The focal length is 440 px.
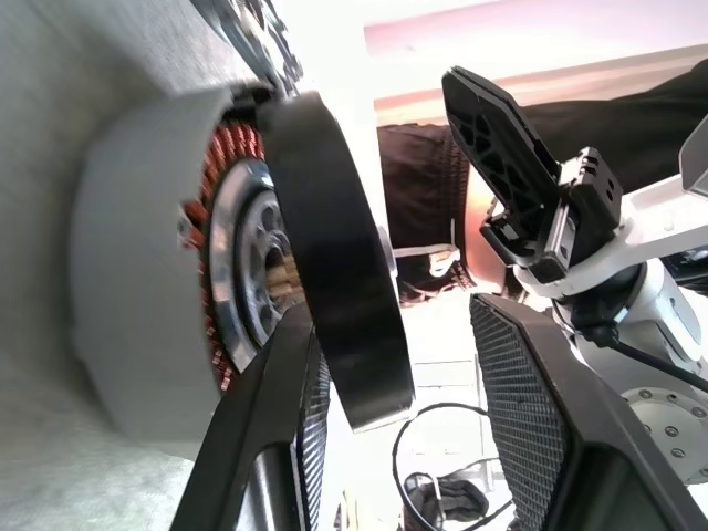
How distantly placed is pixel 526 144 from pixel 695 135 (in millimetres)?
71

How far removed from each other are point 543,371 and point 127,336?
80 millimetres

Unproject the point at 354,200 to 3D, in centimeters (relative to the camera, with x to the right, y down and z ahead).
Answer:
(0.0, -1.2, 7.9)

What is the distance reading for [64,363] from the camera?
8.9cm

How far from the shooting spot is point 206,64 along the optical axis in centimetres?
14.3

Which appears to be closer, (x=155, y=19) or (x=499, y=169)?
(x=155, y=19)

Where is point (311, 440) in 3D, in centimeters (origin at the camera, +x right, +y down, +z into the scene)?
(-0.7, 2.9, 7.2)

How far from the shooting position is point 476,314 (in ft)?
0.341

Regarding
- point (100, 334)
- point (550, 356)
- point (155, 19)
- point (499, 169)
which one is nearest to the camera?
point (550, 356)

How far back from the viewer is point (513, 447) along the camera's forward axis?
0.078 m

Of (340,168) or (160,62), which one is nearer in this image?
(340,168)

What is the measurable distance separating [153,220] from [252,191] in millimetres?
39

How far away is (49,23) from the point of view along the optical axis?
3.52 inches

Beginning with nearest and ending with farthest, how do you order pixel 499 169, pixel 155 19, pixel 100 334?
pixel 100 334 < pixel 155 19 < pixel 499 169

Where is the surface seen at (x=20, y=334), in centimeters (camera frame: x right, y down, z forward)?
(-6.3, 1.3, 8.1)

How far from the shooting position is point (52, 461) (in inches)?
3.42

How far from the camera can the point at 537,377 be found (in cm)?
6.8

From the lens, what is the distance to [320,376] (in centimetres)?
8.3

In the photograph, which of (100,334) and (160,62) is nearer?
(100,334)

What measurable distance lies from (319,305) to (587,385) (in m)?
0.045

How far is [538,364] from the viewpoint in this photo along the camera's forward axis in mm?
69

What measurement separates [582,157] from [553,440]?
0.168m

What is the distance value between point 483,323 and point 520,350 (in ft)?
0.071
